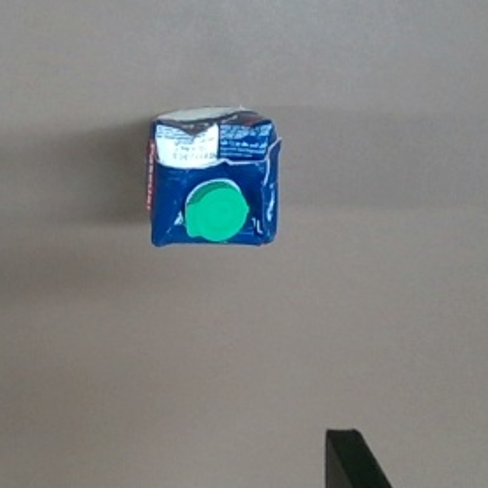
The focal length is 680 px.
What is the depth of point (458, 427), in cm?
61.0
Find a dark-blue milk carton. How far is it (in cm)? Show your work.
Pixel: (214, 155)
Opposite edges: (148, 177), (277, 177)
Size in the image = 277 − 148 = 129 px
True size ≈ 7.1 cm
Distance from the camera = focal length × true size / size in the image = 680 × 7.1 / 129 = 37.4 cm
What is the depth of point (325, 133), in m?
0.557
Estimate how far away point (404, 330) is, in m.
0.591
